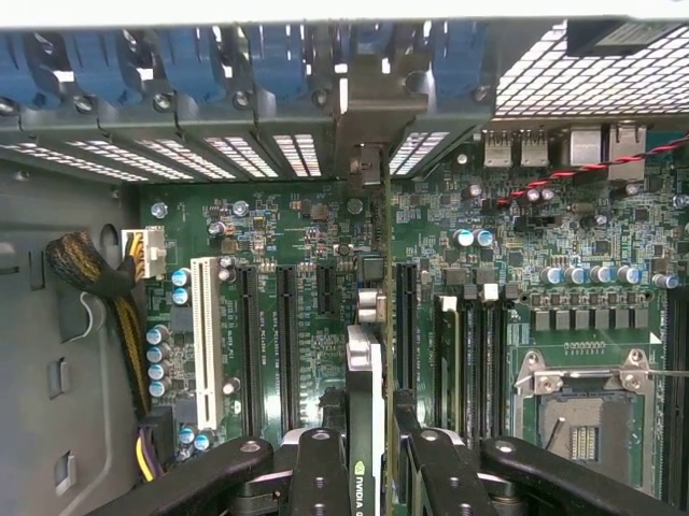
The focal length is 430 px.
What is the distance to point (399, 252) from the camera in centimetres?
22.0

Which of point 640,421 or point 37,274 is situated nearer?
point 37,274

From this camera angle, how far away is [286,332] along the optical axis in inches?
8.69

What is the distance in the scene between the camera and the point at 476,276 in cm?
21.8

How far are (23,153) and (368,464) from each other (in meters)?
0.146

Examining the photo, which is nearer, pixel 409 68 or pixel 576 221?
pixel 409 68

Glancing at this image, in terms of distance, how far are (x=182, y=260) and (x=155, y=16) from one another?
165 millimetres

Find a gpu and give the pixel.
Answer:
(365, 375)

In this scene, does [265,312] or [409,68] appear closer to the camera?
[409,68]

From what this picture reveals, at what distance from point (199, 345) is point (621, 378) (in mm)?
219

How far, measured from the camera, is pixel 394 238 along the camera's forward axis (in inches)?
8.65

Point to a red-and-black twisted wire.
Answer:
[590,168]

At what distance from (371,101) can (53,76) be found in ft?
0.258

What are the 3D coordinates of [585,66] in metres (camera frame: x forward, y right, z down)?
(0.131, 0.076, -0.062)

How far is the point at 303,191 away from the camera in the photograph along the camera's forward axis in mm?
218

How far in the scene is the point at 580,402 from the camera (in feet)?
0.733

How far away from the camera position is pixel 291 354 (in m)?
0.222

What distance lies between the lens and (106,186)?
197 mm

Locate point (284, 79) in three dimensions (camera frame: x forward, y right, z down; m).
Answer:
(0.102, -0.014, -0.045)

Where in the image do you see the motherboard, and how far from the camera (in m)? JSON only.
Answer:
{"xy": [538, 230], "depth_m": 0.220}
